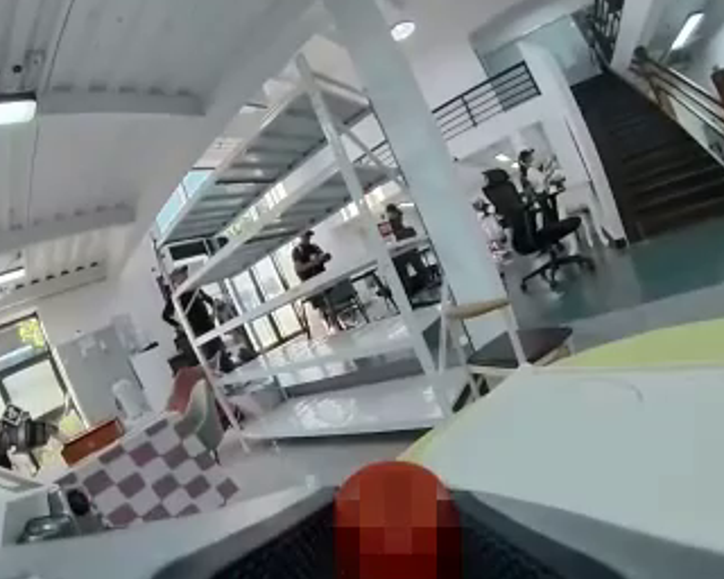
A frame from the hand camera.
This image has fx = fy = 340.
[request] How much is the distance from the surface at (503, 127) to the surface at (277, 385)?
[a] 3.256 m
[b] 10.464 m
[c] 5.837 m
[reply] [c]
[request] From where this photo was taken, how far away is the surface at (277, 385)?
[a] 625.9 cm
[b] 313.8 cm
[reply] [b]
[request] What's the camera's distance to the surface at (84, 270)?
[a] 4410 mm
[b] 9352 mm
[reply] [a]
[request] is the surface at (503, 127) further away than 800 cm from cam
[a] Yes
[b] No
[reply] [b]
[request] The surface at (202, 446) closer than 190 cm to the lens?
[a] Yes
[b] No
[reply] [a]
